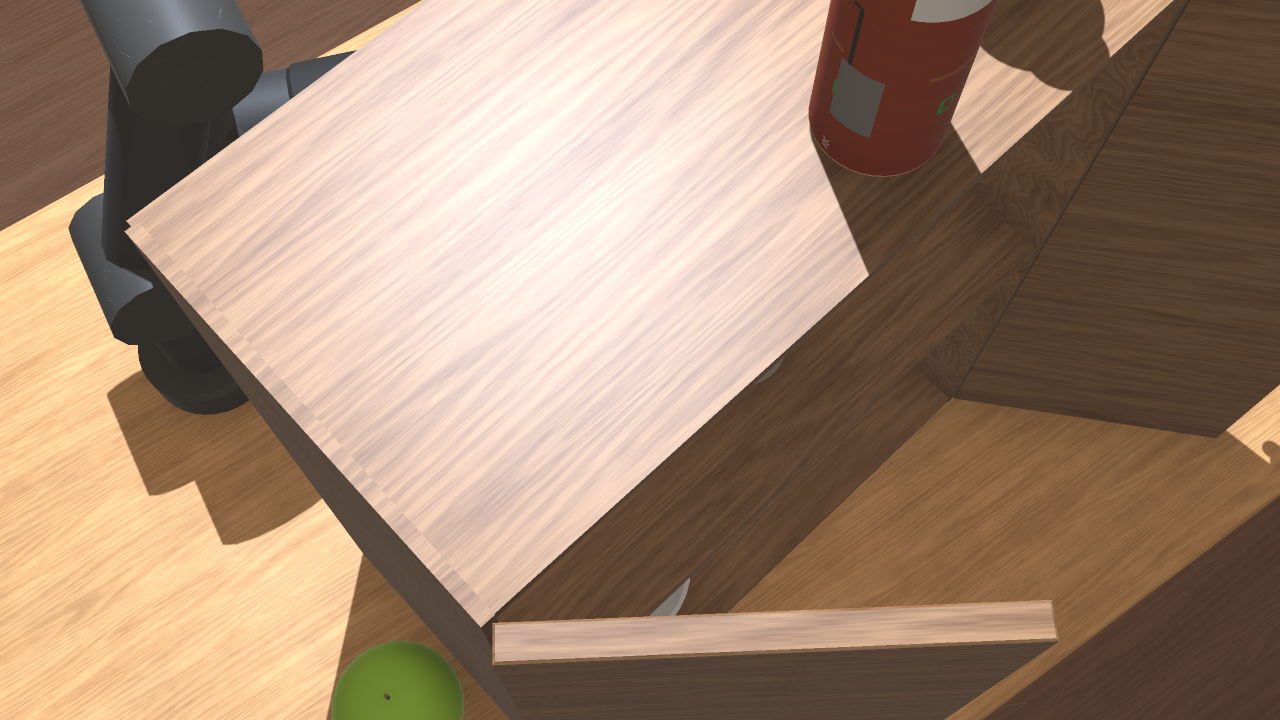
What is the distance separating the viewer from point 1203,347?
2.837ft

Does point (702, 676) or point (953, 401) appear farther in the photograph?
point (953, 401)

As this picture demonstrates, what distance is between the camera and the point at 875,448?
0.988 meters

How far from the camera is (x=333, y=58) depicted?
890mm

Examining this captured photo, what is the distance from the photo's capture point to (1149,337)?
864 millimetres

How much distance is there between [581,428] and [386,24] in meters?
0.733

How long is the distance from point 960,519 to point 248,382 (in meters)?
0.571

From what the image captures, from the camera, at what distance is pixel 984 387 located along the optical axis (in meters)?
0.978

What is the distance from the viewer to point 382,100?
0.539 metres

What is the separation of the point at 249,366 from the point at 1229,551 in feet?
4.700

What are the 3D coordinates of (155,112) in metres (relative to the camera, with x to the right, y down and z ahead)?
(-0.245, -0.125, 0.701)

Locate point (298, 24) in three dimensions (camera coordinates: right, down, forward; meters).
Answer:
(-0.472, -0.464, 1.920)

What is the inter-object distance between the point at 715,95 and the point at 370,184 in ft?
0.450

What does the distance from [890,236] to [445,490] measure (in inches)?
7.41

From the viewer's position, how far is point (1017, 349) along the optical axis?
0.912 metres

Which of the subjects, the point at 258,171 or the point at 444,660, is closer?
the point at 258,171

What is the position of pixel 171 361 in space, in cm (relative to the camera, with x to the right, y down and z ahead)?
(-32.6, 0.1, 96.7)

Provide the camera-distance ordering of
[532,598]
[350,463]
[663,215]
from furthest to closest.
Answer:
[532,598], [663,215], [350,463]

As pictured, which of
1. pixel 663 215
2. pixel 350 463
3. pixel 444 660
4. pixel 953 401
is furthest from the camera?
pixel 953 401

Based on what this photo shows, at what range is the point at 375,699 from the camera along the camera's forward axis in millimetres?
852

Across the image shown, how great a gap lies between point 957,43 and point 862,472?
567mm

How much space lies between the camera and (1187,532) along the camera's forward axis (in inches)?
38.24
